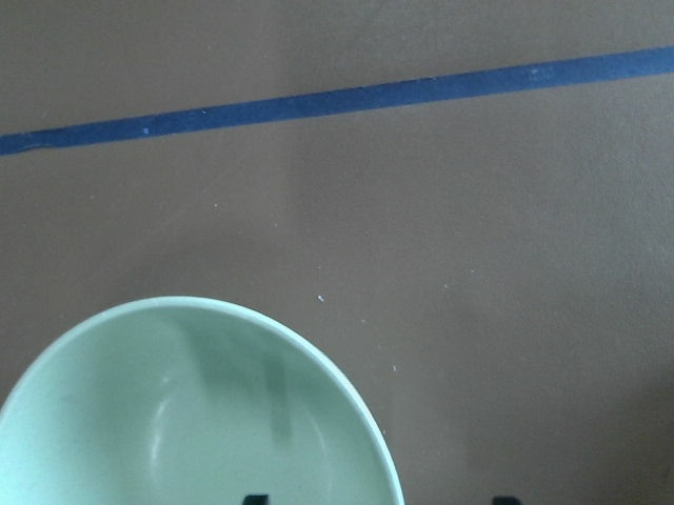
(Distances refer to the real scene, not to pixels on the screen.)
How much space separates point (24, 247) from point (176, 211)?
7.5 cm

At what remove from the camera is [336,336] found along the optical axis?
193 mm

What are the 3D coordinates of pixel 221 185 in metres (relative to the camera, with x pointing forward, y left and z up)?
(0.206, 0.049, 0.028)

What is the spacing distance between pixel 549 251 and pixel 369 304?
7.1cm

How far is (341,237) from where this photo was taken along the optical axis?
0.20m

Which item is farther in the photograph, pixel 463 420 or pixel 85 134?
pixel 85 134

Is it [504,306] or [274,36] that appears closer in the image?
[504,306]

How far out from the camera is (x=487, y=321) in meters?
0.18

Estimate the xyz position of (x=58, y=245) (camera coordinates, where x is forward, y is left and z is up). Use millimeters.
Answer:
(217, 125, 2)

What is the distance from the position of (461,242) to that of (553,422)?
73 mm

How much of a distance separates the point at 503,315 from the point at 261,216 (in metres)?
0.10

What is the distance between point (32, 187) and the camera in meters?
0.22

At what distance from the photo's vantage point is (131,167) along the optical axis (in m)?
0.21

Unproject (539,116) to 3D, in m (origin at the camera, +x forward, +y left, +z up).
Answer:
(0.186, -0.077, 0.052)

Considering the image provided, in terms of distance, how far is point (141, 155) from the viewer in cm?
21.3

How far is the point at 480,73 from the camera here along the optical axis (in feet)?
0.63

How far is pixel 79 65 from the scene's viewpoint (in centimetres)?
22.2

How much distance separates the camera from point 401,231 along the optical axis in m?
0.19

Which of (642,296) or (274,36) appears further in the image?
(274,36)

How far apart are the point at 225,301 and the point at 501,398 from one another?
114 millimetres

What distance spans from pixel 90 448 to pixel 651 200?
0.750 ft
